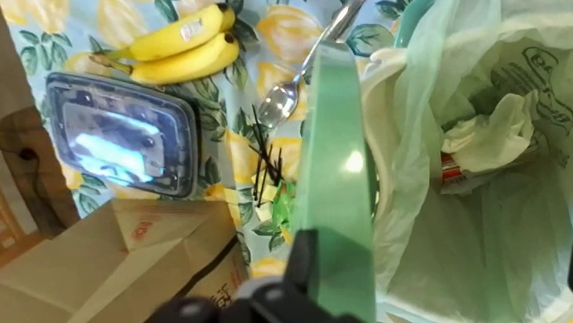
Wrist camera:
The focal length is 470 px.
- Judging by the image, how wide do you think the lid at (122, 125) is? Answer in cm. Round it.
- 20 cm
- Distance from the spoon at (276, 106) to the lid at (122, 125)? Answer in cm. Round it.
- 21 cm
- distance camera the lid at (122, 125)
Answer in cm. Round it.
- 61 cm
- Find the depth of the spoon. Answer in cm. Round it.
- 60 cm
